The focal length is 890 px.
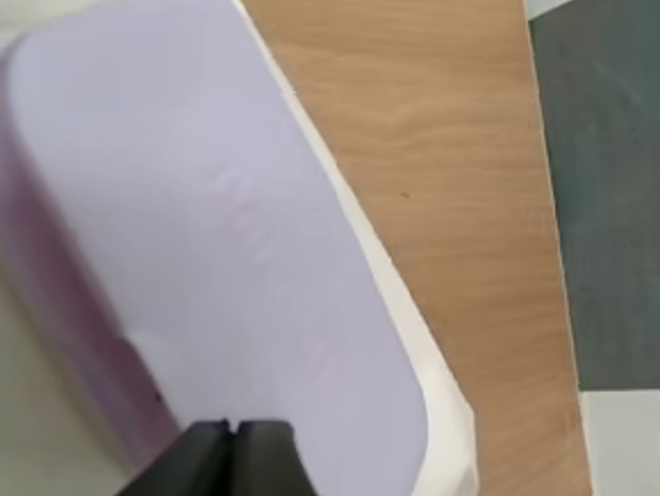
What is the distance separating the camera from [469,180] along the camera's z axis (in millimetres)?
336

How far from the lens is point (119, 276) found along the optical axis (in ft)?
0.388

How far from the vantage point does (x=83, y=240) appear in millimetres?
118

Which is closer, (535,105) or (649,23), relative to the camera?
(649,23)

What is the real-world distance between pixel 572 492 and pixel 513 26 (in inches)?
7.51

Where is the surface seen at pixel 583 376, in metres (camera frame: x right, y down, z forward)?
(0.103, 0.052, 0.357)

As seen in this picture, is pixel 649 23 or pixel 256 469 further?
pixel 649 23

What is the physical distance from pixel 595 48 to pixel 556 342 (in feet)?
0.391

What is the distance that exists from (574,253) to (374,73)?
4.61 inches

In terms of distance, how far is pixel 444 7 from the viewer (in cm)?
34.0

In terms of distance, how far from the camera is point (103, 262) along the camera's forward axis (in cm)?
11.8

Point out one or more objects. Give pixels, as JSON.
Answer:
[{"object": "lilac lid", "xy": [205, 226]}]

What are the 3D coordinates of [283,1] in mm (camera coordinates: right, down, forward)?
(-15, -82, 289)

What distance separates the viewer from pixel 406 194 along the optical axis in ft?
1.029

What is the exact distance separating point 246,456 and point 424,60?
0.814ft

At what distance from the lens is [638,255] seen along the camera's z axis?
1.117ft

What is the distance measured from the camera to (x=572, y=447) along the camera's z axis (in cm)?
35.1

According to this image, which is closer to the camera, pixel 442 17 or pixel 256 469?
pixel 256 469
